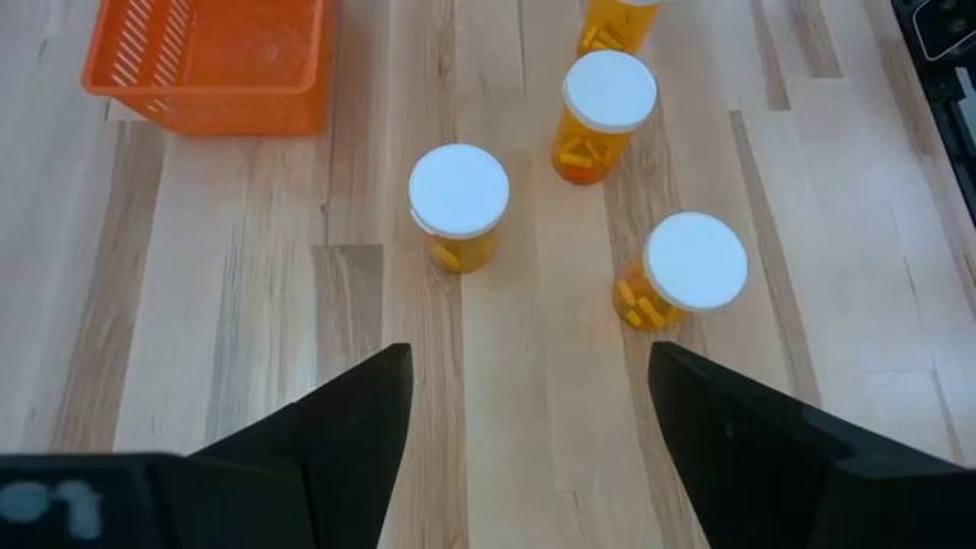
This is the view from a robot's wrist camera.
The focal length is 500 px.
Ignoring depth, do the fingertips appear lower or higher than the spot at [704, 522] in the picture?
Higher.
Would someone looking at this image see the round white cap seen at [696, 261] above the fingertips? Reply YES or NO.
YES.
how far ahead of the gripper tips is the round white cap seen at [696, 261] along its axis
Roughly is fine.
4 in.
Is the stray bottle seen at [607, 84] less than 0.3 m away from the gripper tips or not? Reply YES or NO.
YES.
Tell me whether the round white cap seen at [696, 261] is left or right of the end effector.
Right.
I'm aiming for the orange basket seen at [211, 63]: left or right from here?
Left.
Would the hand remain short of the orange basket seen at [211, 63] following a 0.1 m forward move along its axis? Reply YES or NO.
YES.
